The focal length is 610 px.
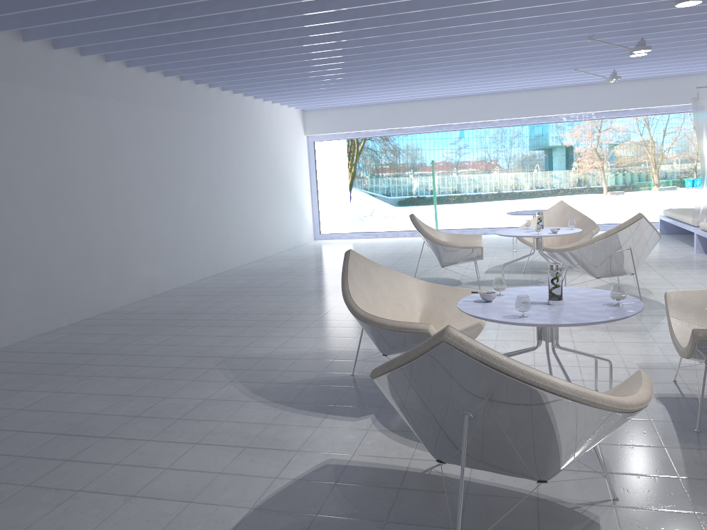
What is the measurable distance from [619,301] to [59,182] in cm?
479

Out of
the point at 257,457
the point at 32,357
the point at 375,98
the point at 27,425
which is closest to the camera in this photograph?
the point at 257,457

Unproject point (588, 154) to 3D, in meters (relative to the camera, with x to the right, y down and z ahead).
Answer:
(4.56, -2.15, 11.88)

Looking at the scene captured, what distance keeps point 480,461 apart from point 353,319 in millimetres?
3224

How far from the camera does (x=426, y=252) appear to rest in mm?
9043

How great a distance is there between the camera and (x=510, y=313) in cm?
269

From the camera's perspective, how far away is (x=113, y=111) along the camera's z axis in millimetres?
6233

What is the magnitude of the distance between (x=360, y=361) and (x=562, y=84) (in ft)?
26.2

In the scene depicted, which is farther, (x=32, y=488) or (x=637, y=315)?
(x=637, y=315)

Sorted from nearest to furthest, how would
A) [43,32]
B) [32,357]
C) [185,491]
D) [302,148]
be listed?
1. [185,491]
2. [32,357]
3. [43,32]
4. [302,148]

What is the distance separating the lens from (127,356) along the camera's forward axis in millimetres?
4369

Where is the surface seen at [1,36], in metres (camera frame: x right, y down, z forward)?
(-2.83, -1.84, 4.92)

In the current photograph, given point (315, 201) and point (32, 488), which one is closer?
point (32, 488)

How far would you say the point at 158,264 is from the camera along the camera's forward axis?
6.93 meters

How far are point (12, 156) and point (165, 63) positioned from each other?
1994 millimetres

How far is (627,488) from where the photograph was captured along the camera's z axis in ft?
7.22

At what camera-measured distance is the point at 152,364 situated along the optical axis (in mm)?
4142

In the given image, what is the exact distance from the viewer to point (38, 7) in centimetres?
424

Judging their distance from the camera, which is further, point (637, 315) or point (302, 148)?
point (302, 148)

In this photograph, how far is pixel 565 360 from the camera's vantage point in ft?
12.1

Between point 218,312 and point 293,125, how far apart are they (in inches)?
239

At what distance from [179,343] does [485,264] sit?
4.21m

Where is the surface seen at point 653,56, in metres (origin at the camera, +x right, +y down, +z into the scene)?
(3.86, -2.69, 7.88)
